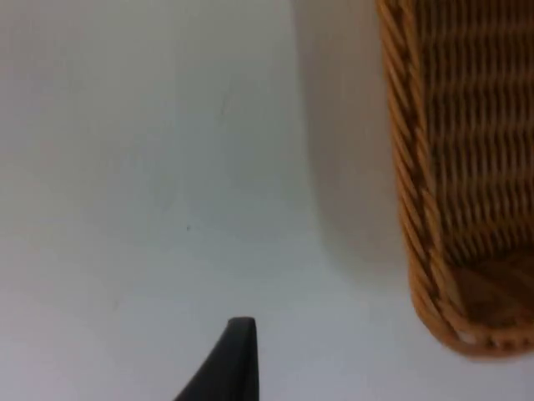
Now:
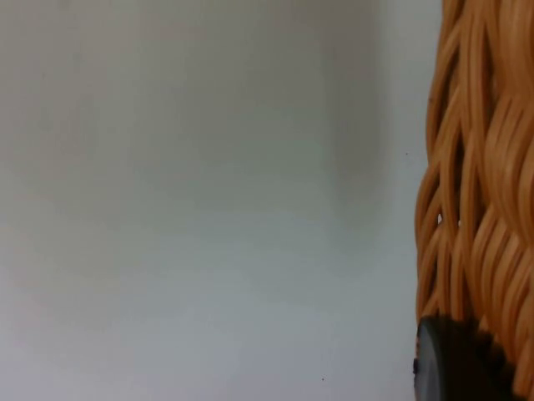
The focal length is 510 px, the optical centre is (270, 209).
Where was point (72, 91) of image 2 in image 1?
[117, 373]
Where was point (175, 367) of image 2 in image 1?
out of view
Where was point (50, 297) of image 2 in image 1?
out of view
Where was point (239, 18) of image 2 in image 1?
[278, 288]
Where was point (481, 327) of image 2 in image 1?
on the gripper
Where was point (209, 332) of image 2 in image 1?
out of view
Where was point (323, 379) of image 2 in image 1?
out of view
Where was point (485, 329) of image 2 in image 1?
on the gripper
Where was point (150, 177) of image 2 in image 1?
out of view
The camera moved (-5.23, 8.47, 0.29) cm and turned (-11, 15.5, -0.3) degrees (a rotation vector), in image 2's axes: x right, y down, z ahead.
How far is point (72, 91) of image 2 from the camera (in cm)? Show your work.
Same point in image 1: (117, 373)
Lens distortion: small
With the camera's turn undone = (117, 373) rotated by (11, -15.5, 0.3) degrees = (-41, 282)
Shift in y = 282 - 91 = 191 px
Pixels from centre = 282 - 209 = 73 px
Depth = (focal length * move down - pixels from centre * move ahead) / shift = (510 * 8.47 - 73 * 0.29) / 191 = (4319.7 - 21.17) / 191 = 4298.53 / 191 = 22.5 cm
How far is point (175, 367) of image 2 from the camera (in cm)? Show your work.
Same point in image 1: out of view, so can't triangulate
Depth ~ 27.8 cm
